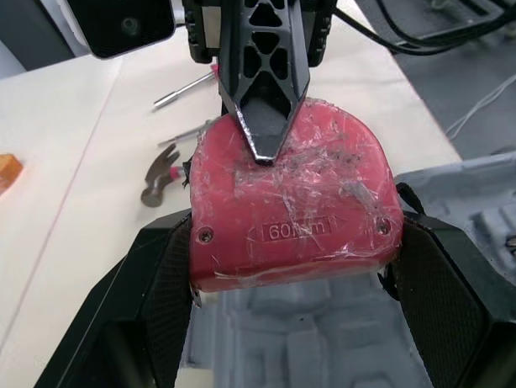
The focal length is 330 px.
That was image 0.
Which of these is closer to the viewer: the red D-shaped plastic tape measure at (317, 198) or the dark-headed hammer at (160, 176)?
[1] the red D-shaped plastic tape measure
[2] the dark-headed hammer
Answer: [1]
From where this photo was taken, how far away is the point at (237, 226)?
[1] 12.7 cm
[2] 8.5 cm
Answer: [2]
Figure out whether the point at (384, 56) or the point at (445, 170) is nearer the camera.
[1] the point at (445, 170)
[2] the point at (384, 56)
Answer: [1]
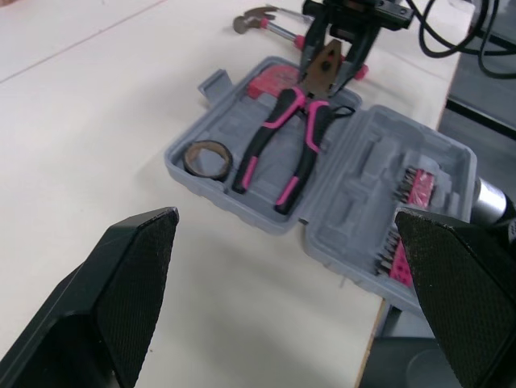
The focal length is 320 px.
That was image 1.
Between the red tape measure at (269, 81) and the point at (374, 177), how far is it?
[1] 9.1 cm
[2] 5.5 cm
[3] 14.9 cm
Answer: [3]
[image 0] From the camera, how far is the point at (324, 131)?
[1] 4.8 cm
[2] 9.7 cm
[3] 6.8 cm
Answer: [2]
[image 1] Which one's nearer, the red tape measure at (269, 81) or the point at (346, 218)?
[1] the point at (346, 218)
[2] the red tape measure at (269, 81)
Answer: [1]
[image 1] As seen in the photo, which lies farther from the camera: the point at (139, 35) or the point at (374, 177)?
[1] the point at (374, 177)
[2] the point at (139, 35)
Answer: [2]
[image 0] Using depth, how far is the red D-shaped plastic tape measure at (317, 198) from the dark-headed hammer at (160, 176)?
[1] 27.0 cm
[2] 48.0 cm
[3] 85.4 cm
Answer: [1]
